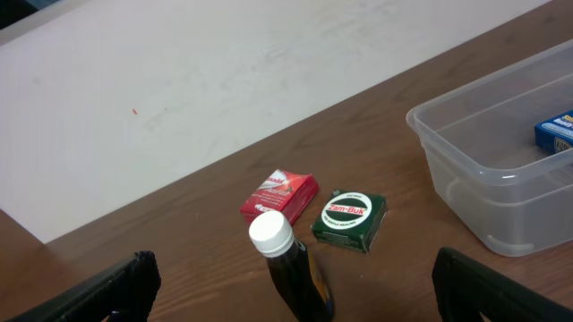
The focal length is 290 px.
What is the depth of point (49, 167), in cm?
60.7
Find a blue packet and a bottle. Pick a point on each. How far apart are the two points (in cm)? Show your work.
Blue packet: pixel (553, 130), depth ≈ 28.1 cm
Bottle: pixel (301, 286), depth ≈ 22.3 cm
Difference in the image plane ≈ 28.0 cm
Depth difference = 28.1 - 22.3 = 5.8 cm
Total distance = √(difference in the image plane² + depth difference²) = √(28.0² + 5.8²) = 28.6 cm
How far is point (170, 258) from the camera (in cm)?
43.0
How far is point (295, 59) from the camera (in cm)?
58.4
